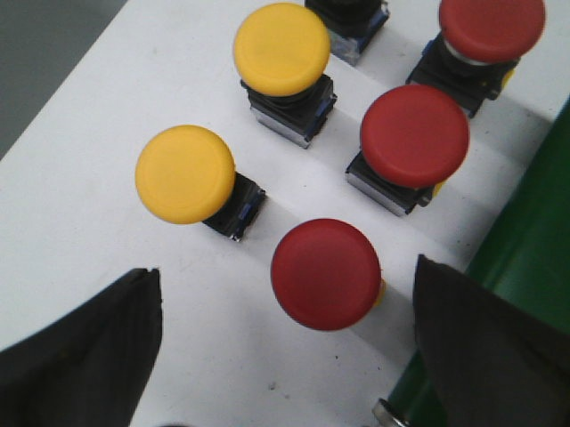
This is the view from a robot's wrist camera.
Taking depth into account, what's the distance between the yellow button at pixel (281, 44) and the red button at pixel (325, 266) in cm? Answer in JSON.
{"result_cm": 8.5}
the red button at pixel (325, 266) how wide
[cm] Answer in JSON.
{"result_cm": 3.7}
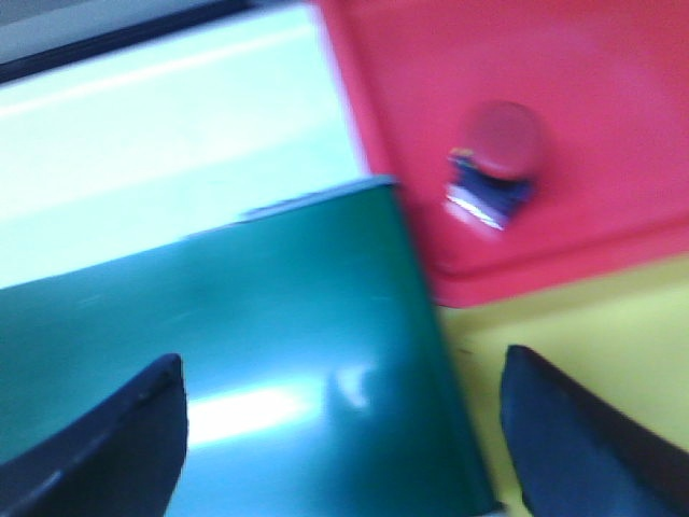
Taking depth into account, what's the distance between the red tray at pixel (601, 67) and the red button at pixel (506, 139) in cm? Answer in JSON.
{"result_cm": 14.1}
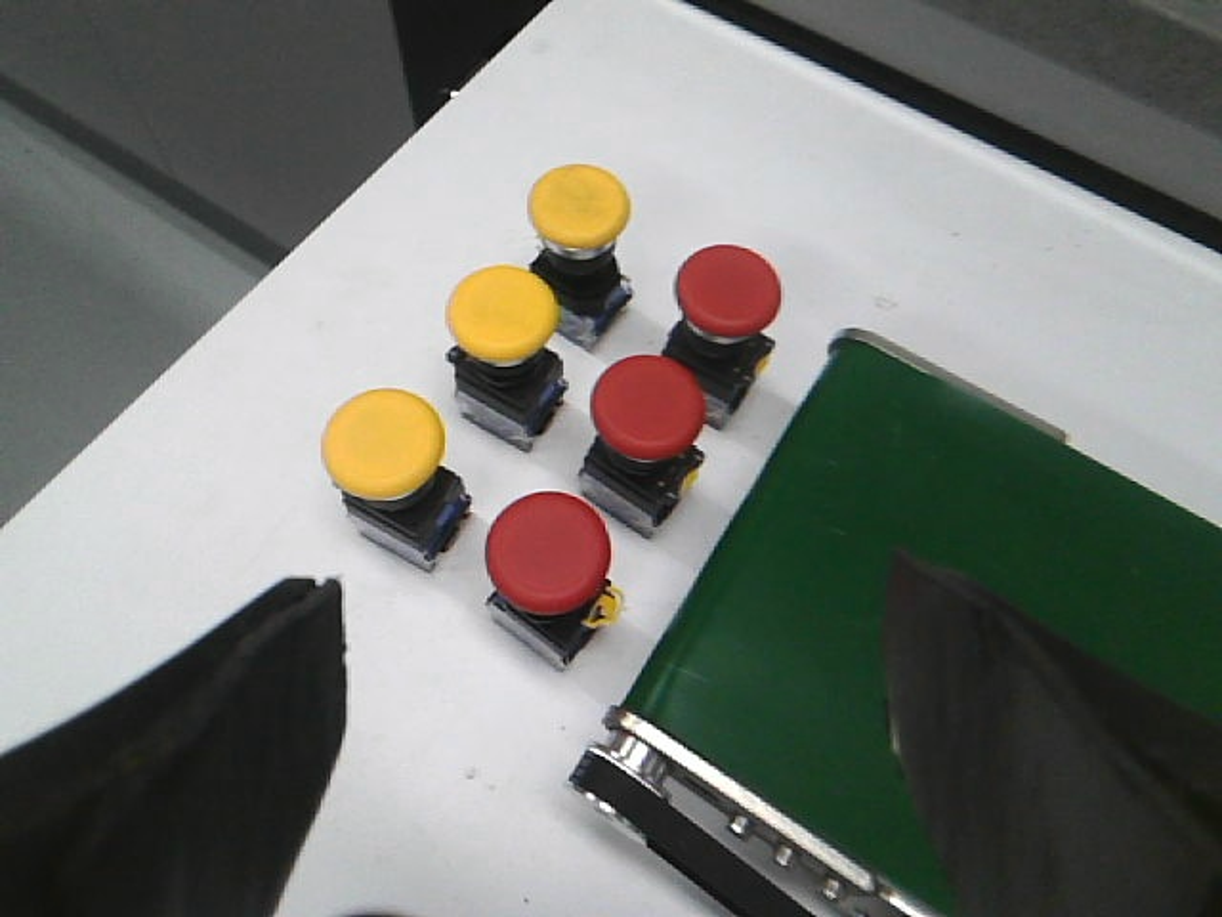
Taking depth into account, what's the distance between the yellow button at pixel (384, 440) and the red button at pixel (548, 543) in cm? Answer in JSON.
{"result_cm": 6.2}
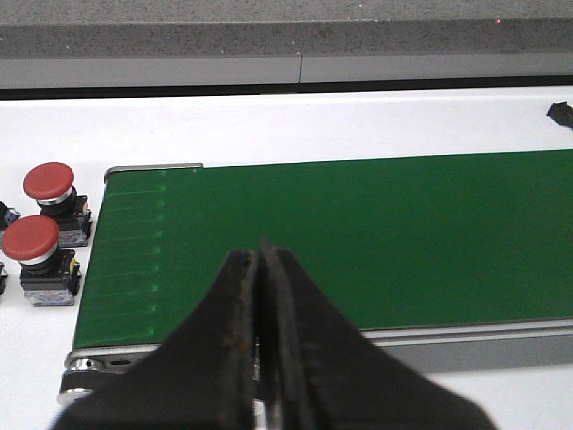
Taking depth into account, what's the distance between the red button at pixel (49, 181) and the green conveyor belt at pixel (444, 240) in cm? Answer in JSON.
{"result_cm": 29.8}
